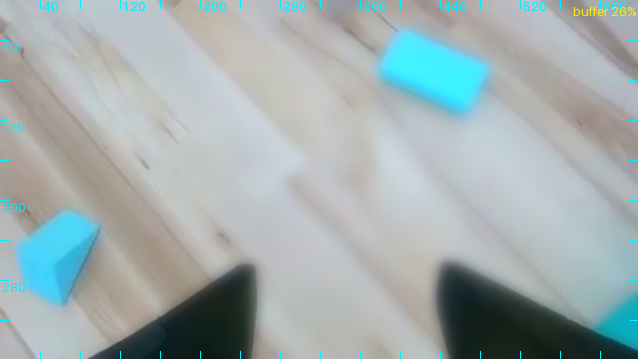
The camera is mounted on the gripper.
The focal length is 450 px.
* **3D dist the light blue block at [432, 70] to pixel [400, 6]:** 5.8 centimeters
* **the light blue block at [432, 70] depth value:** 27.8 centimeters
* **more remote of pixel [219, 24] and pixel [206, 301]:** pixel [219, 24]
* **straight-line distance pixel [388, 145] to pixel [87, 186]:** 20.5 centimeters
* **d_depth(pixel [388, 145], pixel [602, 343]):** 22.1 centimeters
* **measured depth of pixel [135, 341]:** 6.5 centimeters
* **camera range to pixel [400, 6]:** 30.6 centimeters
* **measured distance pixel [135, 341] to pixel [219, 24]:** 28.7 centimeters
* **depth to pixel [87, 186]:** 30.1 centimeters
